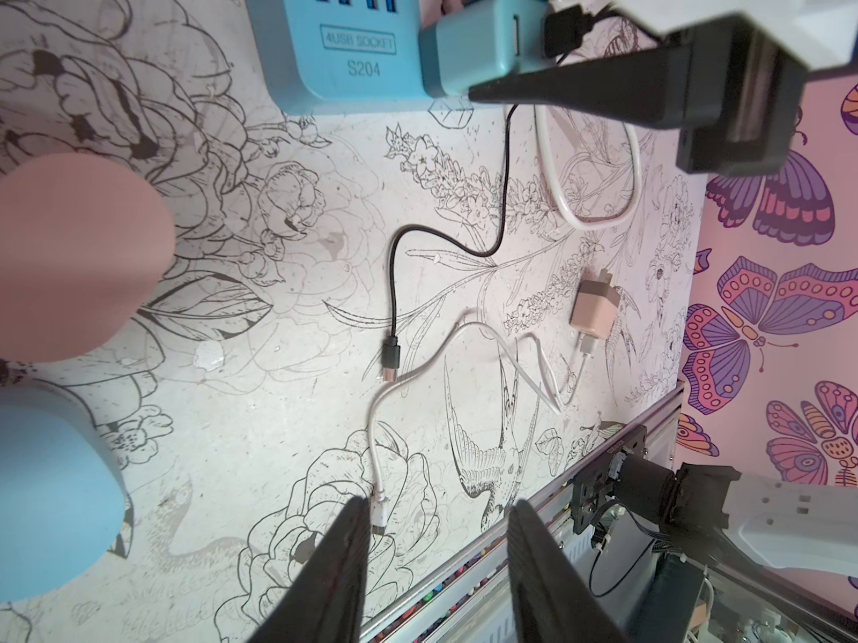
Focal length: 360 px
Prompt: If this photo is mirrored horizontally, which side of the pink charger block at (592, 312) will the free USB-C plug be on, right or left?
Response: right

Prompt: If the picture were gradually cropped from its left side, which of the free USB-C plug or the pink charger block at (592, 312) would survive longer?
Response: the pink charger block

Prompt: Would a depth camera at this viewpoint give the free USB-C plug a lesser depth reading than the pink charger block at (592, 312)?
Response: yes

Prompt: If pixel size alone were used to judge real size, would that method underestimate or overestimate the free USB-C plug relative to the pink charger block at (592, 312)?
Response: overestimate

